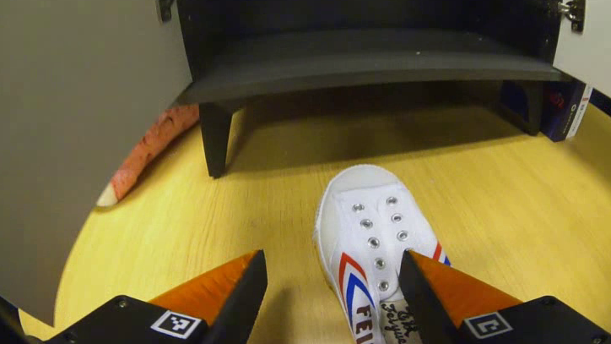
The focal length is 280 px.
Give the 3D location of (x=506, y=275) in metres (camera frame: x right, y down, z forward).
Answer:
(0.167, 0.108, 0.168)

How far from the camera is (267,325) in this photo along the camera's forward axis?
6.88 inches

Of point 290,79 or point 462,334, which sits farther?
point 290,79

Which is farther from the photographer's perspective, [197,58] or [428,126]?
[428,126]

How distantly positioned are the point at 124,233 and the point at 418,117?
0.426 m

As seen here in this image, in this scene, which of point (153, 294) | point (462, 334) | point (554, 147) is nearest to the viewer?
point (462, 334)

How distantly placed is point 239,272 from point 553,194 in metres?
0.332

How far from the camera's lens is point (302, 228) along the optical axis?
0.245m

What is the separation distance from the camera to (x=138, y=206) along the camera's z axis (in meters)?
0.284

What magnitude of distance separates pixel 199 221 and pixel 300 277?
0.126 meters

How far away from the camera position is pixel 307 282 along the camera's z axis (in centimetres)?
20.2

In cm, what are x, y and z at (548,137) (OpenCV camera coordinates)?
(37.2, -4.9, 28.5)

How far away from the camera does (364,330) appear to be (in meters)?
0.124

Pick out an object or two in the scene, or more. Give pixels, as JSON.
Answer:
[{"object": "floor shoe", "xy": [376, 269]}]

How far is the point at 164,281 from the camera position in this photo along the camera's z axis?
20.7cm

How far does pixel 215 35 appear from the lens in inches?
12.49

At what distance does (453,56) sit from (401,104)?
6.16 inches

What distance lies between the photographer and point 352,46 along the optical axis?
28.9 cm
